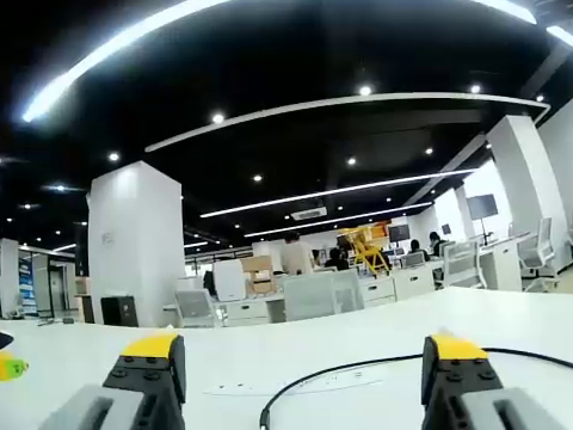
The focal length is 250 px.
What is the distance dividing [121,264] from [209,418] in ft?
9.35

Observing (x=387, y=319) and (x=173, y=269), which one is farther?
(x=173, y=269)

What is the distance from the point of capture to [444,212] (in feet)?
17.07

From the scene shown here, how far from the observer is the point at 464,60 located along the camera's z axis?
6.577 ft

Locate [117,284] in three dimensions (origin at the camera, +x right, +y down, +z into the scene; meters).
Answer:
(-1.973, 0.798, 2.374)

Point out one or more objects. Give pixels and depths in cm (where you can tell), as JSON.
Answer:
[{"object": "black data cable", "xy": [393, 360]}, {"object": "white table", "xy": [334, 427], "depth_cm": 20.3}]

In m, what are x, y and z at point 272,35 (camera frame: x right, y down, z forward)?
(-0.151, -1.633, 1.871)

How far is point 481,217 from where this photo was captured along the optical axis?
290.9cm

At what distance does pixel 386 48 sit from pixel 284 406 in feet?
9.31

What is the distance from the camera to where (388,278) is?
2098 millimetres

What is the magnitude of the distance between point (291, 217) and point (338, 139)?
2.31m

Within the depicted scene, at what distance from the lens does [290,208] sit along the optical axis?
213.37 inches

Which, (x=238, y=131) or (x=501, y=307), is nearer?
(x=501, y=307)

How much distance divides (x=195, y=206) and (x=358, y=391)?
5.51 metres

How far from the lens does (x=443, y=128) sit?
11.380 ft

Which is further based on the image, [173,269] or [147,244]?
[173,269]

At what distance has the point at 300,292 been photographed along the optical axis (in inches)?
55.08

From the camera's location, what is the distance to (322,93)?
8.938 feet
